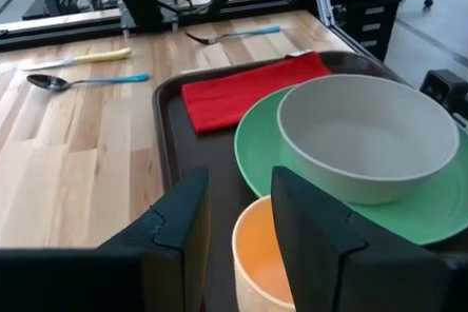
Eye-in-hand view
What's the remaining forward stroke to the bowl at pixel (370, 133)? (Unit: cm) 28.8 cm
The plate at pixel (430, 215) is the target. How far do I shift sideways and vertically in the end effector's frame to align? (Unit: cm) 19.3 cm to the right / 13.4 cm down
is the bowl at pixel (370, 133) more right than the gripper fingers yes
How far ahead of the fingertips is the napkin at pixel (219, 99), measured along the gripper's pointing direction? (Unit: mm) 400 mm
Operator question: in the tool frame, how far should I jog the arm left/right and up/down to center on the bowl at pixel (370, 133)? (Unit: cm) 17.8 cm to the right / 9.5 cm down
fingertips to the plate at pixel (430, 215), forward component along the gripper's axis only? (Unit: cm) 17.5 cm
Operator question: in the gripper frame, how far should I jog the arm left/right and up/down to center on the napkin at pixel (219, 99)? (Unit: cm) 0.3 cm to the left / 8.4 cm down
